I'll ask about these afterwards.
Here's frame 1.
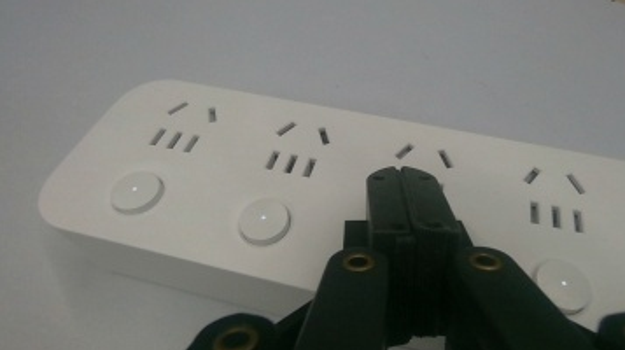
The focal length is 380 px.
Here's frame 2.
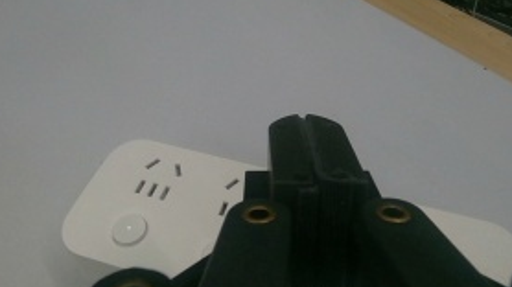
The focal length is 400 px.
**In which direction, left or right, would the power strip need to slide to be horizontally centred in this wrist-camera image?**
right

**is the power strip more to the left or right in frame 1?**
left

